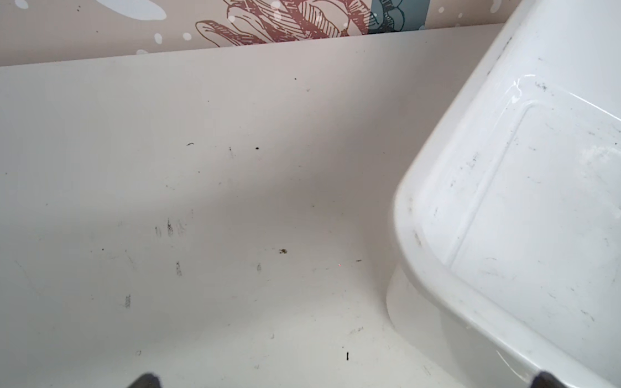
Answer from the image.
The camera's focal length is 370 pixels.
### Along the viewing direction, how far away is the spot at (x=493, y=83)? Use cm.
23.5

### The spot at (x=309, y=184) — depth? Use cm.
36.2

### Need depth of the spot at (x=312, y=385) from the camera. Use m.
0.276

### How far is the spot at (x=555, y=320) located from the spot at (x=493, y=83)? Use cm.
20.2

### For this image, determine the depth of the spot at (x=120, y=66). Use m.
0.421

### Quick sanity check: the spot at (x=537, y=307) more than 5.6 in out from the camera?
Yes

